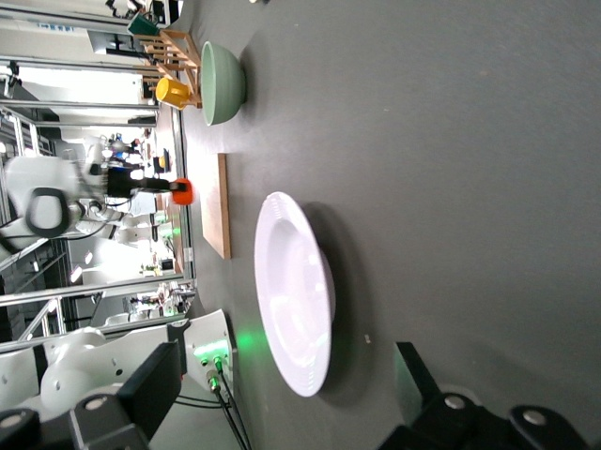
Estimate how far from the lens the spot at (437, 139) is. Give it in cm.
Around 22.1 cm.
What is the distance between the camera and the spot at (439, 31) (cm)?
Around 21.2 cm.
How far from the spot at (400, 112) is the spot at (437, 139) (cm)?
Around 4.1 cm.
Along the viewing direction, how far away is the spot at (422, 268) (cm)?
Around 24.4 cm.
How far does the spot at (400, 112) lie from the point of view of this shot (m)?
Around 0.251 m.
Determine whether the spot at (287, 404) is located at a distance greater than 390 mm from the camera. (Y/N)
Y.
